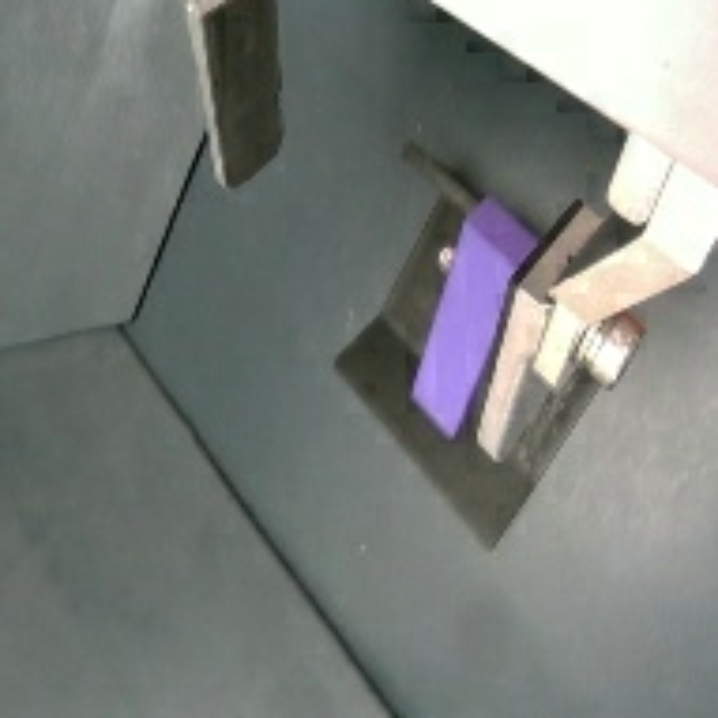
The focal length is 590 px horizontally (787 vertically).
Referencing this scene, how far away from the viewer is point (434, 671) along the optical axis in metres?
0.367

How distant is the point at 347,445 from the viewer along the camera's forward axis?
389 millimetres

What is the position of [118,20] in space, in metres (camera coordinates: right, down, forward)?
(-0.161, -0.170, 0.388)

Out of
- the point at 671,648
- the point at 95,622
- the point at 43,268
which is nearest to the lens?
the point at 671,648

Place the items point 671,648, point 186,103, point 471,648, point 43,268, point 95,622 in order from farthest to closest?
point 43,268, point 186,103, point 95,622, point 471,648, point 671,648

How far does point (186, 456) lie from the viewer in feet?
1.426

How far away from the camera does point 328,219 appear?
38.9 centimetres

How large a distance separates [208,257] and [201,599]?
186 mm

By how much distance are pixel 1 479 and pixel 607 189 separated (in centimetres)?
42.8

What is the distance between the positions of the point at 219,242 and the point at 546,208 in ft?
0.755

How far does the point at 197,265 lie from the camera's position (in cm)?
44.1

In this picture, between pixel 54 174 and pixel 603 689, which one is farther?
pixel 54 174

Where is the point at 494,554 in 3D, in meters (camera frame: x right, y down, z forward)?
(0.080, 0.087, 0.348)

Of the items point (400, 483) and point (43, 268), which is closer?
point (400, 483)

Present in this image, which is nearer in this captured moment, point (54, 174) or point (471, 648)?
point (471, 648)

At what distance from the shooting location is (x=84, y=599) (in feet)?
1.273

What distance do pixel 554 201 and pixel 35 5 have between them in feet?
1.116

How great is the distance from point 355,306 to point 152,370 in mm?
189

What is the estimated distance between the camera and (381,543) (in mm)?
381

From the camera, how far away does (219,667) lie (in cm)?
37.6

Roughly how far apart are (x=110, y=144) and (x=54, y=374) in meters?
0.146

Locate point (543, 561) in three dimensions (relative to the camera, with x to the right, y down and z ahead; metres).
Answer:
(0.105, 0.087, 0.335)

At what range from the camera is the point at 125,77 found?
0.402 meters
